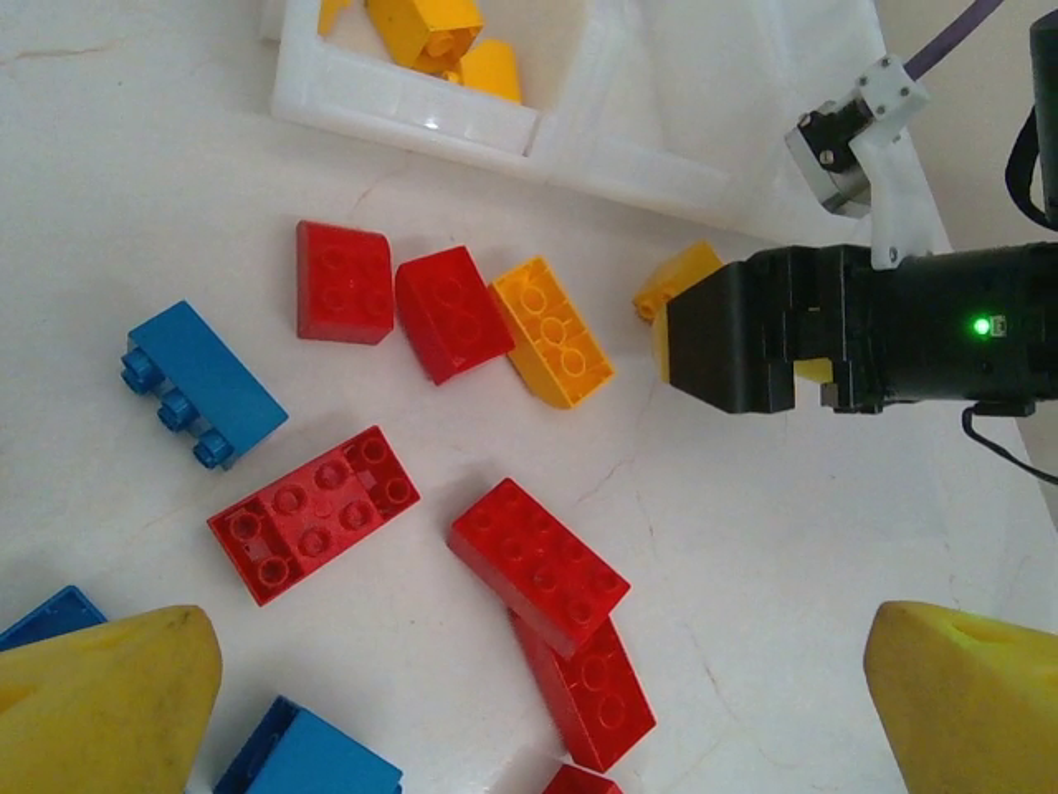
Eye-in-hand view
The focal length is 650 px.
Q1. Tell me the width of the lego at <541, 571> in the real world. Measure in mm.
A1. 35 millimeters

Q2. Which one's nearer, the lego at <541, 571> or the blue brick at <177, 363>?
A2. the blue brick

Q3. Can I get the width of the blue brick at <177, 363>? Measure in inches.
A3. 1.2 inches

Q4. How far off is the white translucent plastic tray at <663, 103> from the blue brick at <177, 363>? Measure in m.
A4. 0.322 meters

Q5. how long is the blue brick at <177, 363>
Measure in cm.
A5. 4.7 centimeters

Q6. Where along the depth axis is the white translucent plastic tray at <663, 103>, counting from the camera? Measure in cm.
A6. 39.3 centimeters

